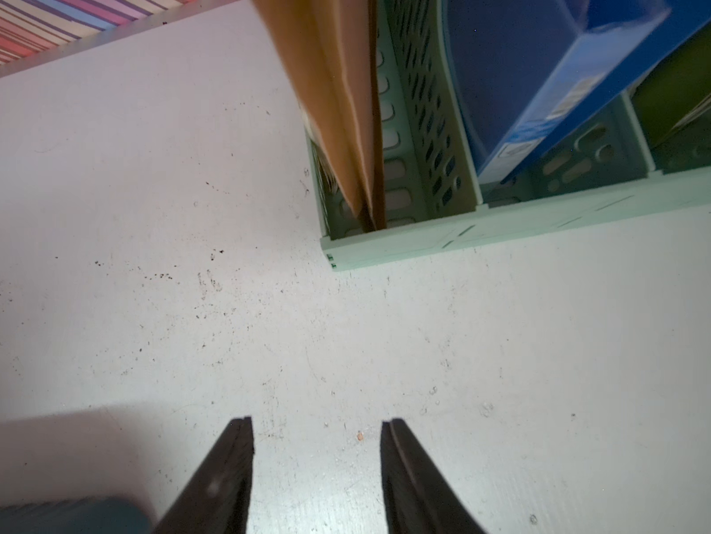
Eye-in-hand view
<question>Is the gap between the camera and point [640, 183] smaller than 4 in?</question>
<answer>No</answer>
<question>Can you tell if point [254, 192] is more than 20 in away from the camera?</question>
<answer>No</answer>
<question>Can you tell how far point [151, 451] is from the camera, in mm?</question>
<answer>About 224 mm.</answer>
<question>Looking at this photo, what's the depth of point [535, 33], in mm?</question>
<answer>102 mm from the camera.</answer>
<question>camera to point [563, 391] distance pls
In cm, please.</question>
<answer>Close to 23.9 cm.</answer>
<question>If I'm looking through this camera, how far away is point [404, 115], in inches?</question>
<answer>It's 10.1 in away.</answer>
